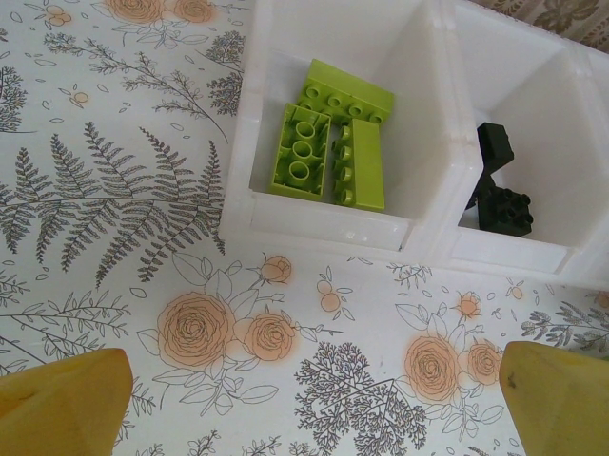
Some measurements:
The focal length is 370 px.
[request] 2 in forward along the gripper axis — would that still leave it short of the white tray at x=323, y=224? Return a boolean.
[reply] true
